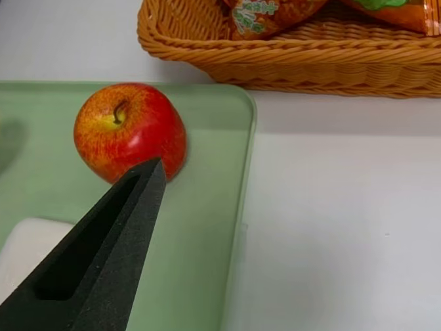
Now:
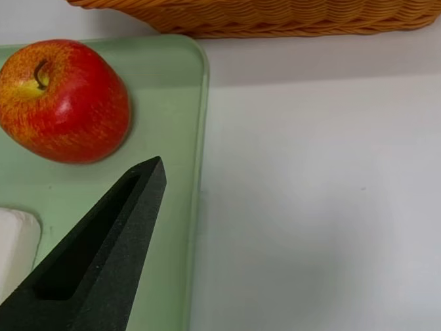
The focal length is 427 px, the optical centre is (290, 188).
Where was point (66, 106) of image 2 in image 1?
[138, 139]
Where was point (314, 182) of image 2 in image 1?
[343, 225]
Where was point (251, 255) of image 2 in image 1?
[282, 285]
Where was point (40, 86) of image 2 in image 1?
[116, 121]
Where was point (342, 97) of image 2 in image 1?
[373, 151]
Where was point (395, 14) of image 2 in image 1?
[425, 84]
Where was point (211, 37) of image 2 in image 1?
[260, 89]
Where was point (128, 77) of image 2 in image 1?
[185, 117]
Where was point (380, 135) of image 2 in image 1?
[405, 188]
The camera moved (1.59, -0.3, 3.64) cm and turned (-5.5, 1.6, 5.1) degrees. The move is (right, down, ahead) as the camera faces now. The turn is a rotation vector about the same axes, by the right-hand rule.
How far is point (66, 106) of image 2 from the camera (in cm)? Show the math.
In image 1: (138, 139)
Lens distortion: small
With the camera's turn undone = (138, 139) rotated by (5.5, -1.6, -5.1) degrees = (116, 111)
Shift in x = 116 − 66 = 50 px
Pixels from centre = 116 − 290 = -174 px
Depth = (focal length × move right − pixels from centre × move ahead) / shift = (427 × 1.59 − (-174) × 3.64) / 50 = (678.93 − (-633.36)) / 50 = 1312.29 / 50 = 26.2 cm
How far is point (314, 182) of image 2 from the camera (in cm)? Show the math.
In image 1: (343, 225)
Lens distortion: small
With the camera's turn undone = (343, 225) rotated by (5.5, -1.6, -5.1) degrees = (332, 180)
Shift in x = 332 − 314 = 18 px
Pixels from centre = 332 − 290 = 42 px
Depth = (focal length × move right − pixels from centre × move ahead) / shift = (427 × 1.59 − 42 × 3.64) / 18 = (678.93 − 152.88) / 18 = 526.05 / 18 = 29.2 cm
